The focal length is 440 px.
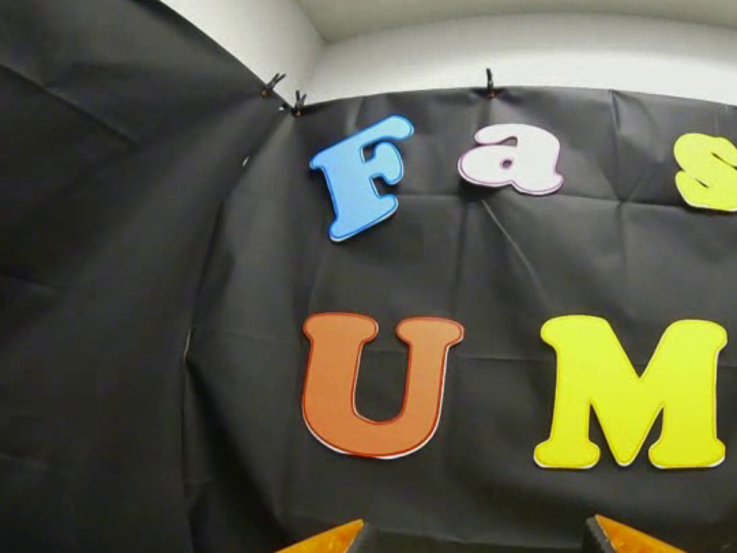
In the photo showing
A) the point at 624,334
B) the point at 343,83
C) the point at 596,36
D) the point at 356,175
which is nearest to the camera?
the point at 624,334

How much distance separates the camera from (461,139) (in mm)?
1084

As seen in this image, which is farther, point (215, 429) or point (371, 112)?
point (371, 112)

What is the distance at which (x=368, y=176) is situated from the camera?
1092mm

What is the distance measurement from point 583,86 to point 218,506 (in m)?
1.648

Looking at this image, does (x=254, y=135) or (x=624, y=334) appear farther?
(x=254, y=135)

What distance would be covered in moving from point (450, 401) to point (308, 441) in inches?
11.50

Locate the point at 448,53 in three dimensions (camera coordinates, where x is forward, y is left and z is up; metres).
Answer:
(1.800, -0.287, 1.211)

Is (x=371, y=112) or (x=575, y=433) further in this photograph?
(x=371, y=112)

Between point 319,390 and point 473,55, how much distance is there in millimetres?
1741

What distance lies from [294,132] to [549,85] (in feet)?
2.631

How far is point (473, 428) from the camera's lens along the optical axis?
0.698 metres

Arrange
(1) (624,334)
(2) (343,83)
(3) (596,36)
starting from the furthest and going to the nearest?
(2) (343,83)
(3) (596,36)
(1) (624,334)

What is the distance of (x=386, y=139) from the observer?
115.5 cm

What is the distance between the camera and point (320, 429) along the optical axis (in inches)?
31.01

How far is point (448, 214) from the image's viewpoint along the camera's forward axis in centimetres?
96.4

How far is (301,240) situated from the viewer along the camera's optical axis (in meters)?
1.050

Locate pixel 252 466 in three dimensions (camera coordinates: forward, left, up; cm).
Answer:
(77.1, 25.2, -40.5)

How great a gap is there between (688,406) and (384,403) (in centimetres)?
56.0

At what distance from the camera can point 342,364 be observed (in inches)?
33.41

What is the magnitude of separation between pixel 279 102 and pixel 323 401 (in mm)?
1088

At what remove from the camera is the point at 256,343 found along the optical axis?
90.1 centimetres

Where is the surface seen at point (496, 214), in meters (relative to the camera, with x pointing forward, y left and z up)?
(0.924, -0.274, 0.161)
